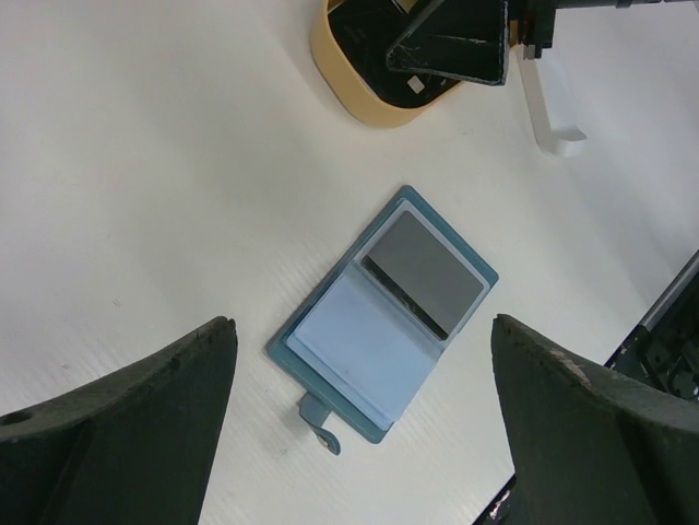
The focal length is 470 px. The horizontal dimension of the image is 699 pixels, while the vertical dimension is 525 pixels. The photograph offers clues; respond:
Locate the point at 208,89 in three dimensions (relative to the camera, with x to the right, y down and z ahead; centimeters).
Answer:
(-9.1, -11.2, 30.9)

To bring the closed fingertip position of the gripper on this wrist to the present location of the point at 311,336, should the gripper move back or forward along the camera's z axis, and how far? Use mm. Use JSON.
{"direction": "forward", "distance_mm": 157}

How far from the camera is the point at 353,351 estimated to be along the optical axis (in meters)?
0.316

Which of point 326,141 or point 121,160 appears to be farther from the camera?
point 326,141

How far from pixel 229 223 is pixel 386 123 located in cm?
12.9

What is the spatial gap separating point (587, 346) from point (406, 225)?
7.92 inches

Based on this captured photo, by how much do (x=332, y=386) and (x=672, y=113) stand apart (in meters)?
0.438

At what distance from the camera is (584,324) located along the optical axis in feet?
1.314

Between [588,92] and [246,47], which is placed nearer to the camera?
[246,47]

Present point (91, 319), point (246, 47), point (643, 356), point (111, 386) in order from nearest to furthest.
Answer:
point (111, 386), point (91, 319), point (246, 47), point (643, 356)

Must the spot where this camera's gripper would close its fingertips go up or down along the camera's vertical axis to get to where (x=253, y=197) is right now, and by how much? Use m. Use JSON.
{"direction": "up", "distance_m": 0.062}

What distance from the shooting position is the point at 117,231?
28.4 cm

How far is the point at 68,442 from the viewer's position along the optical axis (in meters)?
0.066

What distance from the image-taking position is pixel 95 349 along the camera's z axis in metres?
0.275

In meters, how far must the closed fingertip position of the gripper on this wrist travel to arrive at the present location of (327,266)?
0.178

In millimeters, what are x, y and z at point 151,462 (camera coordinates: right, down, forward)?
(-38, 38, 90)

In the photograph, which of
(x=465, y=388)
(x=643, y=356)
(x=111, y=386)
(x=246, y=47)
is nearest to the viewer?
(x=111, y=386)

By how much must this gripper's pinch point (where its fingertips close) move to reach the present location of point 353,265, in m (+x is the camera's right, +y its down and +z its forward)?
(-0.001, -0.017, 0.176)

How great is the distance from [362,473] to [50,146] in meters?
0.281

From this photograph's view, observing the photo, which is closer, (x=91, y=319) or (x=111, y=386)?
(x=111, y=386)

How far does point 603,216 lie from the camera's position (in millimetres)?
418

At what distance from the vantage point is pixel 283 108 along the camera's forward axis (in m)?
0.325

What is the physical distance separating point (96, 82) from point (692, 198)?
1.747 ft

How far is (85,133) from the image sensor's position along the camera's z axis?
0.928ft

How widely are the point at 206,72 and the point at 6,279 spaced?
0.170m

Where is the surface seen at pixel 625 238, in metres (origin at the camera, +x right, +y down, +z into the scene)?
(0.255, -0.022, 0.425)

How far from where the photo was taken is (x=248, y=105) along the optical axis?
1.040ft
